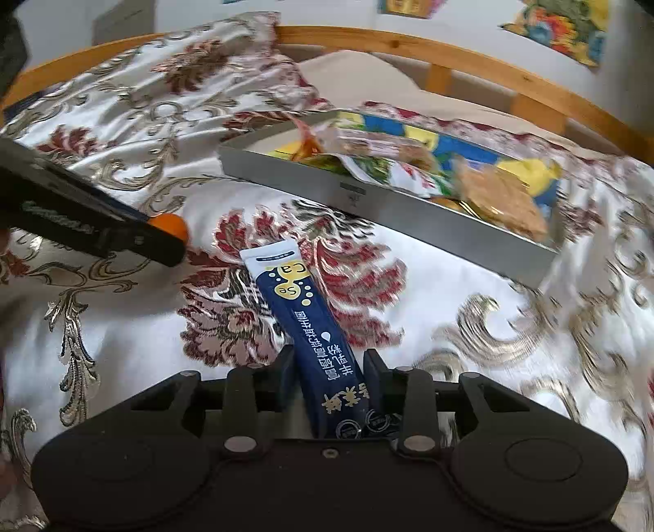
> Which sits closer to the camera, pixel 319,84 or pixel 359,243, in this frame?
Pixel 359,243
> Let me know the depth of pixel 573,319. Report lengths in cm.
17.6 centimetres
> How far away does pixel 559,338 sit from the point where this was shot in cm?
16.2 centimetres
